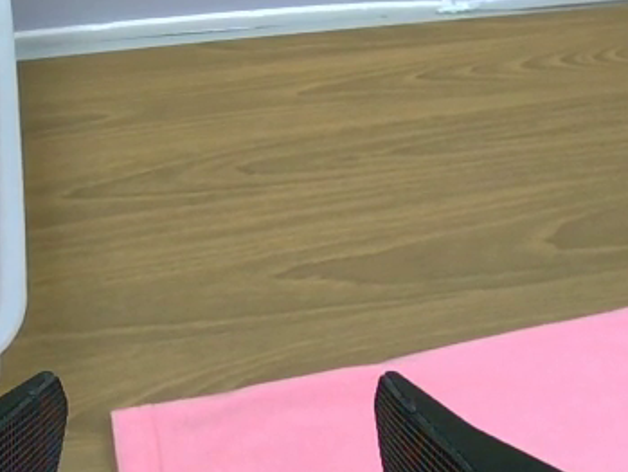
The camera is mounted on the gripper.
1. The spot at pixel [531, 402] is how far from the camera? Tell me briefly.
Somewhere near 42.2 cm.
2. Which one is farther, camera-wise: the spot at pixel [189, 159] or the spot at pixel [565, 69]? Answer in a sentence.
My answer is the spot at pixel [565, 69].
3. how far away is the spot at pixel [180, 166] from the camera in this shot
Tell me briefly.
50.2 cm.
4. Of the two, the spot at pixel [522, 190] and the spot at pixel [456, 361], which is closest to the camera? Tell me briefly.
The spot at pixel [456, 361], I think.
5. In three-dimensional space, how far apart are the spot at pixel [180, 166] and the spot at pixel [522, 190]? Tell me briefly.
Best guess: 24.5 cm.
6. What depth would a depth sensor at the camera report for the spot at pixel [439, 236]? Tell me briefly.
49.1 cm.
